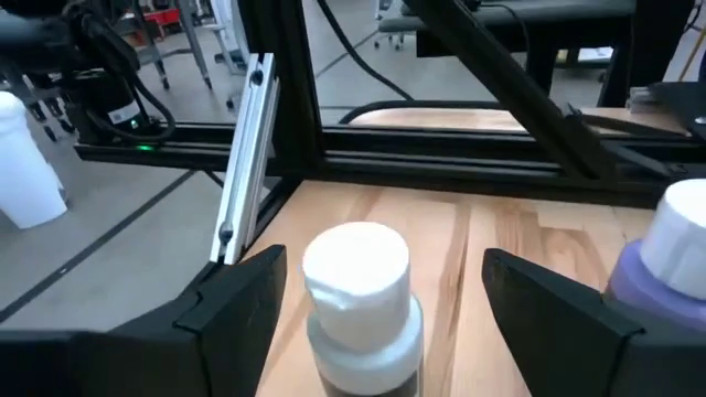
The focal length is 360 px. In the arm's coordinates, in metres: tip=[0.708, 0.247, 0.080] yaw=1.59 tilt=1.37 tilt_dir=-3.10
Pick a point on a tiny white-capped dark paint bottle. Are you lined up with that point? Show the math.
Tiny white-capped dark paint bottle: at (359, 277)
Spot straight below the gripper: (388, 261)
Gap right in the image ≈ -0.007 m
Gap up in the image ≈ -0.021 m
Image right, in the arm's axes = (cos(yaw), sin(yaw)) = (cos(1.59), sin(1.59)) = (-0.019, 1.000)
Image up, in the arm's axes = (-sin(yaw), cos(yaw)) = (-1.000, -0.019)
Move = gap right × image right + gap up × image up = -0.007 × (-0.019, 1.000) + (-0.021) × (-1.000, -0.019) = (0.021, -0.007) m
Goal = tip + move = (0.708, 0.247) + (0.021, -0.007) = (0.729, 0.240) m
Distance to move = √(0.021² + (-0.007)²) = 0.022 m
Lined up (within 0.02 m)? 0.022 ≥ 0.02, so no
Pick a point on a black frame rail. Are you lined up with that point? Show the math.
Black frame rail: at (332, 149)
Spot straight below the gripper: (388, 261)
Gap right in the image ≈ -0.039 m
Gap up in the image ≈ 0.233 m
Image right, in the arm's axes = (cos(yaw), sin(yaw)) = (cos(1.59), sin(1.59)) = (-0.019, 1.000)
Image up, in the arm's axes = (-sin(yaw), cos(yaw)) = (-1.000, -0.019)
Move = gap right × image right + gap up × image up = -0.039 × (-0.019, 1.000) + 0.233 × (-1.000, -0.019) = (-0.232, -0.043) m
Goal = tip + move = (0.708, 0.247) + (-0.232, -0.043) = (0.476, 0.204) m
Distance to move = √((-0.232)² + (-0.043)²) = 0.236 m
Lined up (within 0.02 m)? 0.236 ≥ 0.02, so no
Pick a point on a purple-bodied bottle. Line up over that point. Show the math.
Purple-bodied bottle: at (675, 259)
Spot straight below the gripper: (388, 261)
Gap right in the image ≈ 0.076 m
Gap up in the image ≈ -0.011 m
Image right, in the arm's axes = (cos(yaw), sin(yaw)) = (cos(1.59), sin(1.59)) = (-0.019, 1.000)
Image up, in the arm's axes = (-sin(yaw), cos(yaw)) = (-1.000, -0.019)
Move = gap right × image right + gap up × image up = 0.076 × (-0.019, 1.000) + (-0.011) × (-1.000, -0.019) = (0.010, 0.076) m
Goal = tip + move = (0.708, 0.247) + (0.010, 0.076) = (0.718, 0.323) m
Distance to move = √(0.010² + 0.076²) = 0.077 m
Already lined up (within 0.02 m)? 0.077 ≥ 0.02, so no
